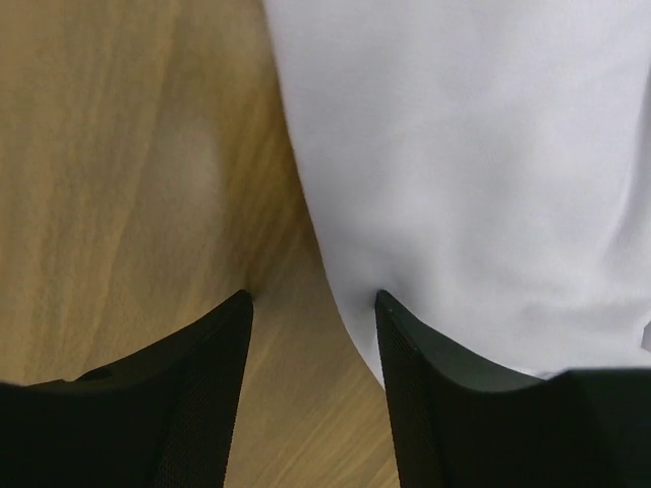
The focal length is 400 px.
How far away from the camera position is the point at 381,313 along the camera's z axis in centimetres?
12.8

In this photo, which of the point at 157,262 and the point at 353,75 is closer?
the point at 353,75

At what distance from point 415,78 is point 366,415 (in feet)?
0.496

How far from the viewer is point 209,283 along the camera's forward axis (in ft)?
0.489

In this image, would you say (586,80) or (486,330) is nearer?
(586,80)

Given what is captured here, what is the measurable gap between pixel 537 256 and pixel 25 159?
175mm

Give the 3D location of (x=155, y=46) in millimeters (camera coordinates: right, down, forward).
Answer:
(-47, -56, 108)

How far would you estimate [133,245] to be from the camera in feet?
0.459

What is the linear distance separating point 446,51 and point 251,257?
9.0 centimetres

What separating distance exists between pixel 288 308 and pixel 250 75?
85mm

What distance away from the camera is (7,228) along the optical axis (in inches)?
5.31

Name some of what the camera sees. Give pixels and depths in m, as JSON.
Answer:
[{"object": "t-shirt", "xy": [468, 154], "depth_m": 0.126}]

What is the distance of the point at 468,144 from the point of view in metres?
0.125

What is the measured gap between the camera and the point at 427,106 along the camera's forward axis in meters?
0.119

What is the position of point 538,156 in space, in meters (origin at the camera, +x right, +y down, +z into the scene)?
(0.068, -0.030, 0.128)

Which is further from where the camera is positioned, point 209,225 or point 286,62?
point 209,225

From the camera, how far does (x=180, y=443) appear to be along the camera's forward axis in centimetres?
7.8

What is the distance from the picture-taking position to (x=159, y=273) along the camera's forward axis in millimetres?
146
